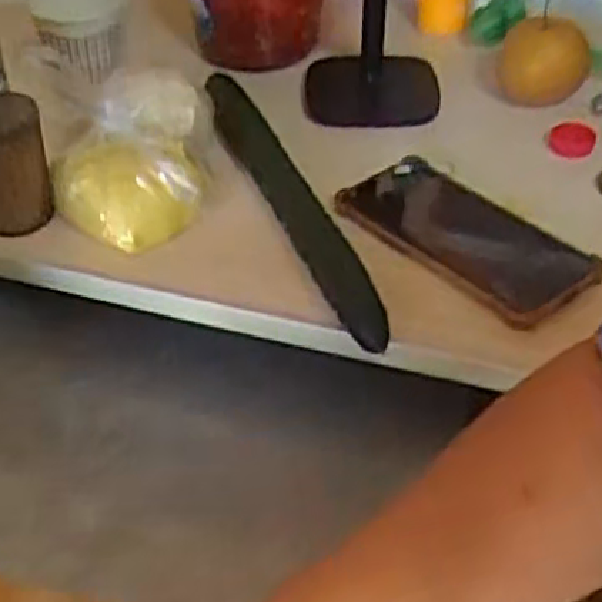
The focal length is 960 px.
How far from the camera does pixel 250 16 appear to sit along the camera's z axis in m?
0.792

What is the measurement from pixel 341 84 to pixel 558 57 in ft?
0.562

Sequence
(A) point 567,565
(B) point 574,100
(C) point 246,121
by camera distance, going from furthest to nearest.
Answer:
(B) point 574,100, (C) point 246,121, (A) point 567,565

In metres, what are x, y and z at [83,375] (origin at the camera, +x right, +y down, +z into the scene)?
(-0.142, 0.049, 0.622)

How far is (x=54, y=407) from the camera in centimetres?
61.1

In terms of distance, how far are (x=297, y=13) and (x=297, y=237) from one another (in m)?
0.278

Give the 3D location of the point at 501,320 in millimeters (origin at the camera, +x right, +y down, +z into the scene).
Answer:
(116, 11, 566)

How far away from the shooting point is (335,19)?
842 millimetres

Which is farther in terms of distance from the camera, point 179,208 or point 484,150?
point 484,150

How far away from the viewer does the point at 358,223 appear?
63.5 centimetres

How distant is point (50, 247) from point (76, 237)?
0.062ft

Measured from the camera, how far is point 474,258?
1.059 metres

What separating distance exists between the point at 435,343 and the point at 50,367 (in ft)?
0.823

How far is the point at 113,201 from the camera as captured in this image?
60.0cm

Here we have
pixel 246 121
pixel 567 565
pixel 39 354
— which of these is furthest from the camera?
pixel 246 121

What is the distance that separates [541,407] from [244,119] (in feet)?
1.223

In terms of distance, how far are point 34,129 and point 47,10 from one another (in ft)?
0.512

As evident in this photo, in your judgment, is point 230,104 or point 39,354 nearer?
point 39,354

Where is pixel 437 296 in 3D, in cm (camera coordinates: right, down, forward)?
(8.1, -0.3, 57.9)

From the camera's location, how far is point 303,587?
326 mm

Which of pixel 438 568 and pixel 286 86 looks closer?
pixel 438 568

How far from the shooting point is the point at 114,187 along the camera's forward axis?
604 millimetres

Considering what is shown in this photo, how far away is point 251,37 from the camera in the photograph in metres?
0.807
